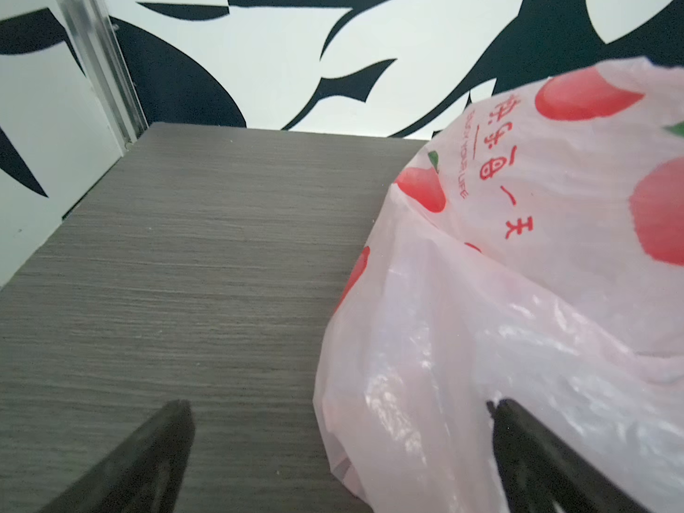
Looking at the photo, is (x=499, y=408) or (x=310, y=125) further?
(x=310, y=125)

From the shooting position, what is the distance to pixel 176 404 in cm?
8.9

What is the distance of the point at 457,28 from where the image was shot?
35.8 centimetres

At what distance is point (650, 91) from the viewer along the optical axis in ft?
0.39

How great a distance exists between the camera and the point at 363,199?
32.1 centimetres

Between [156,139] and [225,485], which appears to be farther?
[156,139]

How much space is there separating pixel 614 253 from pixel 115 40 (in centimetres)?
48.6

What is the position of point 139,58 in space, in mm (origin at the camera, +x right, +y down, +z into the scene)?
(-243, -222, 359)

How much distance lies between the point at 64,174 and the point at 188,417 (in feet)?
1.21

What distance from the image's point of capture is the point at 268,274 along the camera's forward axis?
0.25m

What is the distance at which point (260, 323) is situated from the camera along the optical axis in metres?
0.22

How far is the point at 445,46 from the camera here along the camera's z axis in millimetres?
369

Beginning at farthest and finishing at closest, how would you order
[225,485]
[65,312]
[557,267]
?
[65,312], [225,485], [557,267]

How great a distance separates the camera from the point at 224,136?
0.39 metres

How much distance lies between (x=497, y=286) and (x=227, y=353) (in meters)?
0.16

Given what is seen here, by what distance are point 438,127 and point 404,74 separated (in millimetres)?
87

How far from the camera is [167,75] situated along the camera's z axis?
371 millimetres

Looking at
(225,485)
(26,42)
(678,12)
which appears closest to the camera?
(225,485)

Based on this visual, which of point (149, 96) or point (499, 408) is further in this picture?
point (149, 96)

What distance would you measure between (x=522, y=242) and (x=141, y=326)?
0.755 feet

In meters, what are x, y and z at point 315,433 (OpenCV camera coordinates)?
(-0.015, 0.090, 0.174)

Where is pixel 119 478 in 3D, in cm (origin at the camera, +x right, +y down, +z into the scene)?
(-4.6, 4.3, 6.5)

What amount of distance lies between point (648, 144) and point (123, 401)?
0.27 metres
